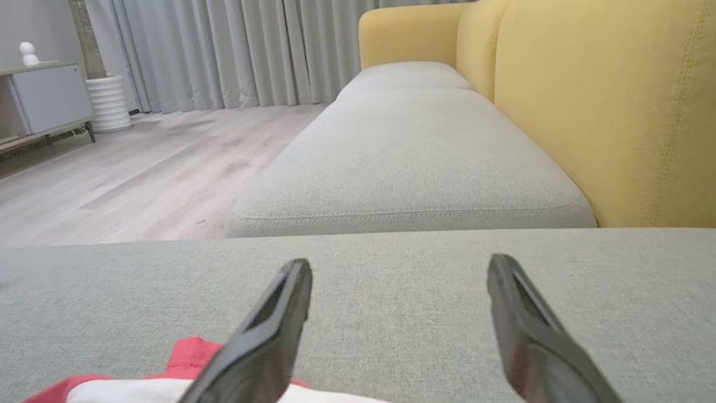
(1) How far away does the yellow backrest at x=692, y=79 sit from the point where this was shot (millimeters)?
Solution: ~473 millimeters.
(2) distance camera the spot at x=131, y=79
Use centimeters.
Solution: ~383.8 centimeters.
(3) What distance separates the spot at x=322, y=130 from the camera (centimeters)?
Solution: ~103.0 centimeters.
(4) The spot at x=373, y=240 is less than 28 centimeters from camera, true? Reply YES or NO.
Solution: NO.
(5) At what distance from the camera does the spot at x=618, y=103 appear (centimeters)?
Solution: ~59.0 centimeters.
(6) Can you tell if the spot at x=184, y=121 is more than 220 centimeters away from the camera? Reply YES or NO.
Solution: YES.
